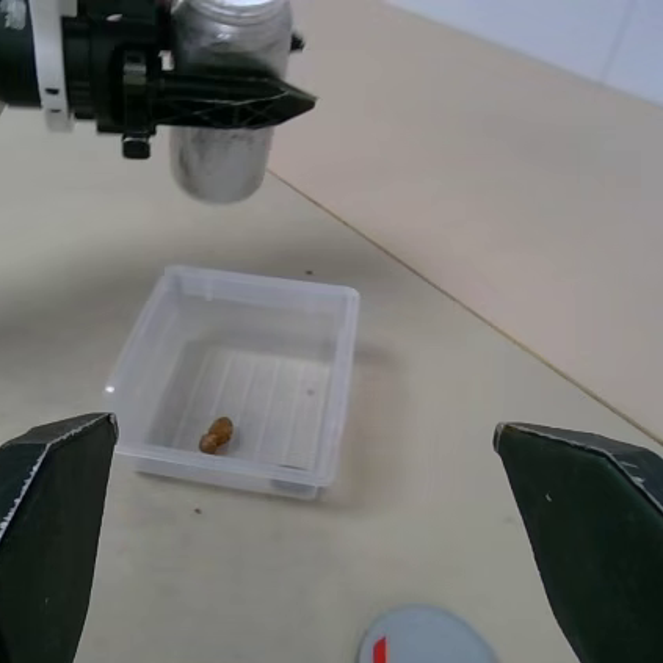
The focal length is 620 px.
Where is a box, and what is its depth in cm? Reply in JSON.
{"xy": [249, 348], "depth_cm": 33.1}
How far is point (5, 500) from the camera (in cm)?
6.7
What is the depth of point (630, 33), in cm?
59.2
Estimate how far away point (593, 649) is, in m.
0.079
